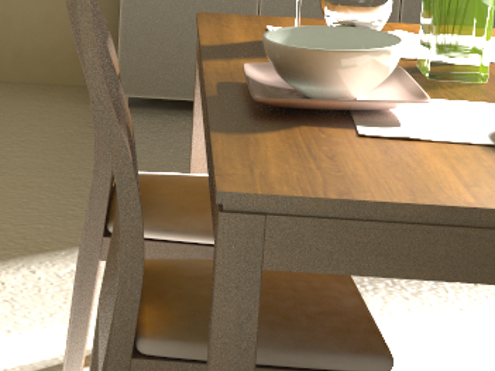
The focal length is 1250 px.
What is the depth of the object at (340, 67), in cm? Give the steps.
Edges: (266, 56), (400, 56)
Real size ≈ 22.3 cm
Apparent size = 400 - 266 = 134 px
Distance = focal length · real size / apparent size = 1250 · 22.3 / 134 = 208.0 cm
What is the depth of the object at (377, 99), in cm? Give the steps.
Edges: (248, 83), (424, 90)
Real size ≈ 29.5 cm
Apparent size = √((424 - 248)² + (90 - 83)²) = 176 px
Distance = focal length · real size / apparent size = 1250 · 29.5 / 176 = 209.5 cm
